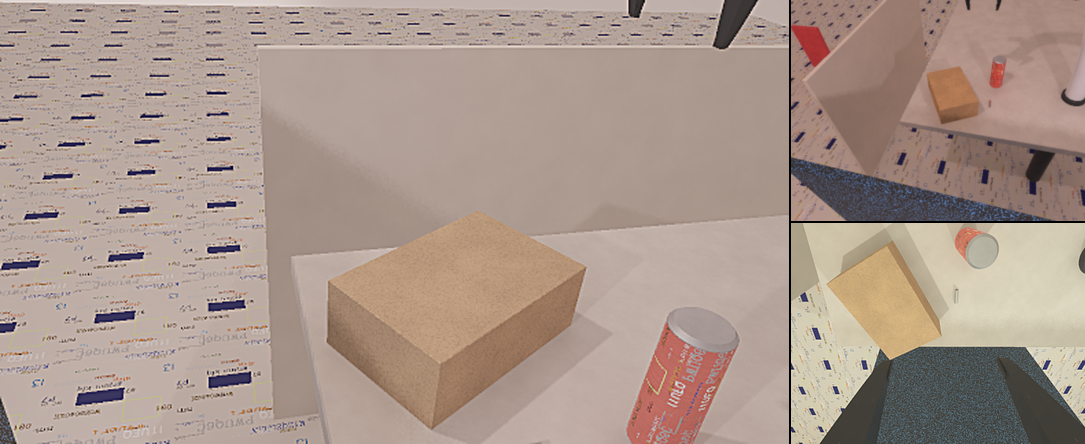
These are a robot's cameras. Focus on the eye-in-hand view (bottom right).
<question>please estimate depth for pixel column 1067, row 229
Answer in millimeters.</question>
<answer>It's roughly 425 mm from the lens.</answer>
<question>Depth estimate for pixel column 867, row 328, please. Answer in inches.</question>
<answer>Approximately 16.9 in.</answer>
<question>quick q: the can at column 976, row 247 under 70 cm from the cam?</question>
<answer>Yes.</answer>
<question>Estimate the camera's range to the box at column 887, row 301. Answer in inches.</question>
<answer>That's 15.7 in.</answer>
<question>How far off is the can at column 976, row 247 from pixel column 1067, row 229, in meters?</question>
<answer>I get 0.259 m.</answer>
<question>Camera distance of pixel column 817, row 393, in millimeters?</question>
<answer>Around 1573 mm.</answer>
